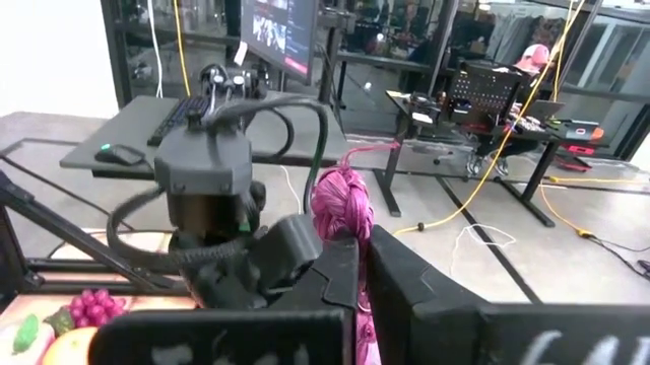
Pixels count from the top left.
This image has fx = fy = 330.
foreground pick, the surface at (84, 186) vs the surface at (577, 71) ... the surface at (84, 186)
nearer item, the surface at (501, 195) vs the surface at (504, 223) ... the surface at (504, 223)
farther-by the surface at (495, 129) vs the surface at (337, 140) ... 1.17 meters
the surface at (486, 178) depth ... 3.40 meters
